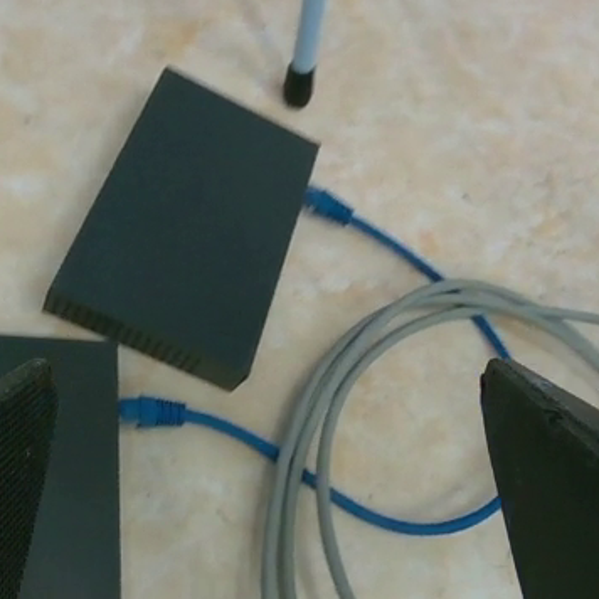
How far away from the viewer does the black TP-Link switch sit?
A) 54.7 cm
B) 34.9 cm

B

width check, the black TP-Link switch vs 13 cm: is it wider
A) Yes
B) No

B

